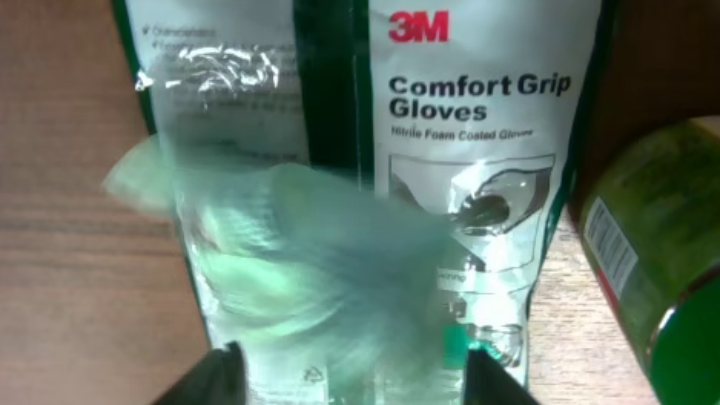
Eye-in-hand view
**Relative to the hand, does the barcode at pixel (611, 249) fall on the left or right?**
right

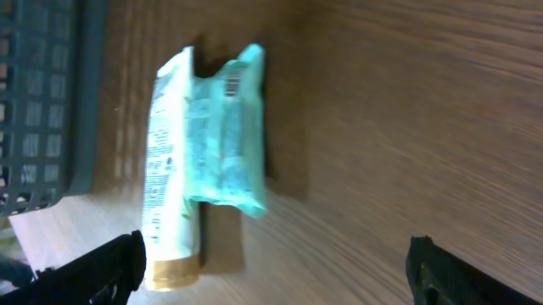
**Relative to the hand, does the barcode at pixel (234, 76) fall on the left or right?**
left

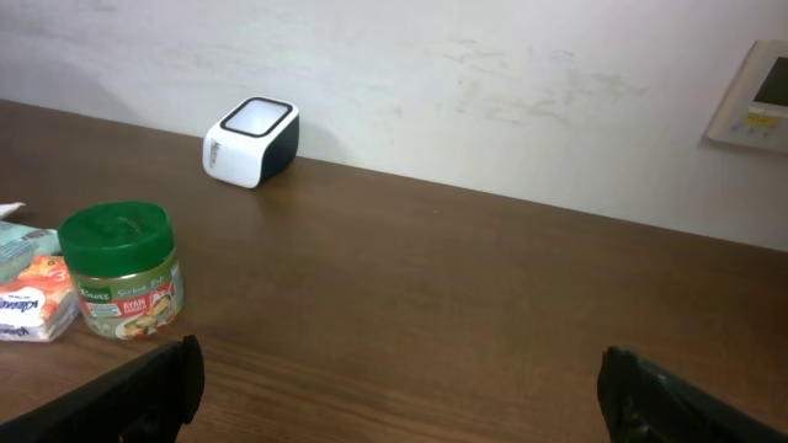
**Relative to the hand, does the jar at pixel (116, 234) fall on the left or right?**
left

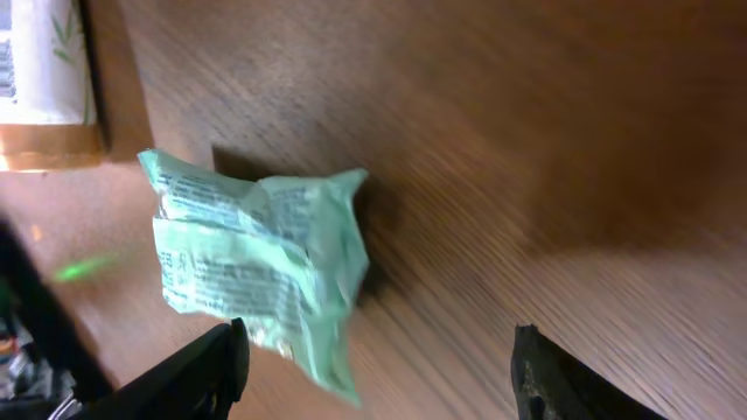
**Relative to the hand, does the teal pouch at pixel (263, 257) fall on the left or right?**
left

